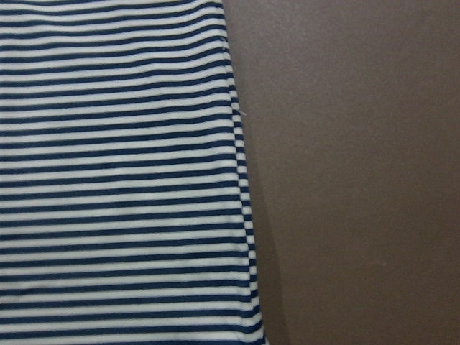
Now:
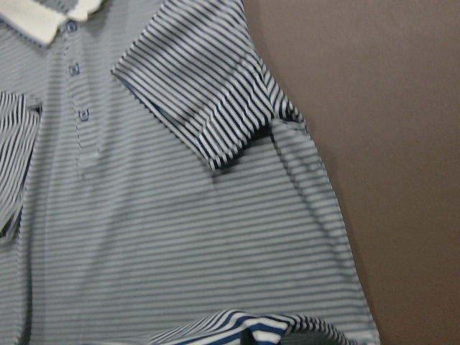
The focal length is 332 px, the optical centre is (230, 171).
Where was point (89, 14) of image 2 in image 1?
out of view
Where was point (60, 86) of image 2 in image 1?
out of view
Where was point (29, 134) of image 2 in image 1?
out of view
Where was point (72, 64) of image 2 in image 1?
out of view
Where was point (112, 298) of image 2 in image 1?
out of view
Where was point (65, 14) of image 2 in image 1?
out of view
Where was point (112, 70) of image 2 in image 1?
out of view
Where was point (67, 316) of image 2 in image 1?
out of view
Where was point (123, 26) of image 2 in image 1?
out of view
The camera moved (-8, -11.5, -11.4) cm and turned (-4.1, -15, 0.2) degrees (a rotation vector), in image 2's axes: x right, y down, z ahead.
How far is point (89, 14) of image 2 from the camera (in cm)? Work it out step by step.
In image 1: out of view, so can't triangulate
Depth by eye ≈ 36.9 cm
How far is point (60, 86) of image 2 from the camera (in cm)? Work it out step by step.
In image 1: out of view, so can't triangulate
Depth by eye ≈ 37.4 cm
